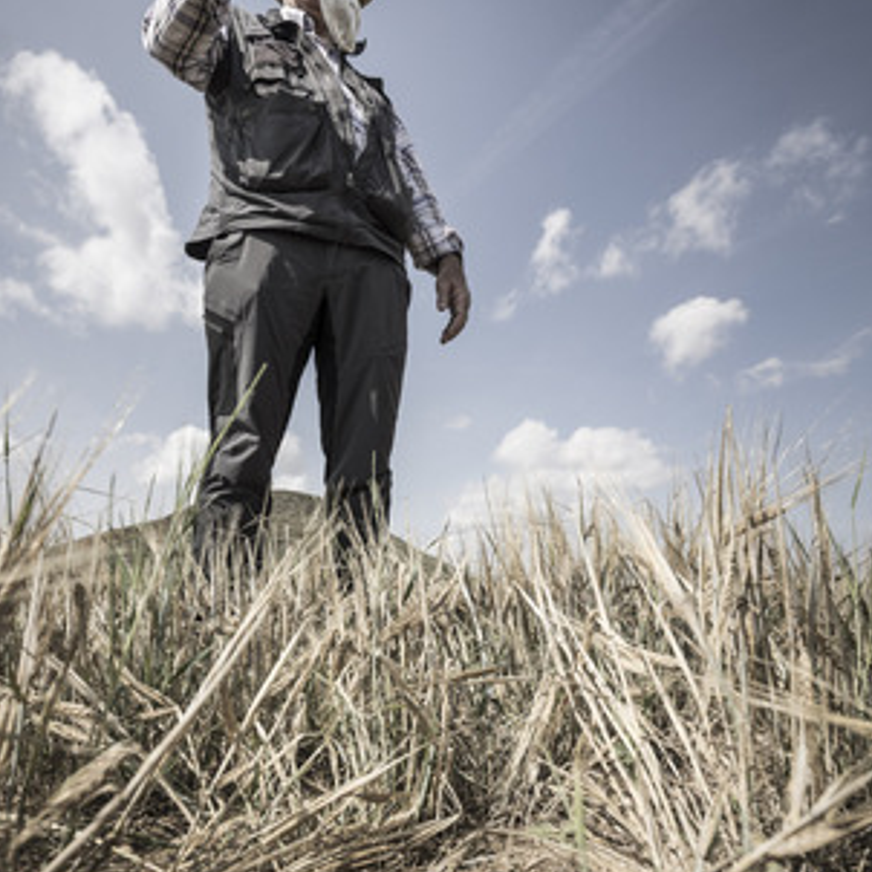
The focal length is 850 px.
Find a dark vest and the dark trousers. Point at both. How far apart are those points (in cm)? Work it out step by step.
Dark vest: pixel (298, 145), depth: about 195.2 cm
Dark trousers: pixel (272, 359), depth: about 188.8 cm
Gap across the image: about 50.5 cm
Depth gap = 195.2 - 188.8 = 6.4 cm
Straight-line distance = sqrt(gap across the image^2 + depth gap^2) = sqrt(50.5^2 + 6.4^2) = 50.9 cm
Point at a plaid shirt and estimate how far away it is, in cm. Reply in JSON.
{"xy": [200, 53], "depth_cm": 193.8}
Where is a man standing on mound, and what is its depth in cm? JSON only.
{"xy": [298, 192], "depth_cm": 194.3}
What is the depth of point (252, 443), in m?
1.803
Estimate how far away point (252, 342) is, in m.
1.849
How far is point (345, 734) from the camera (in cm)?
98.9
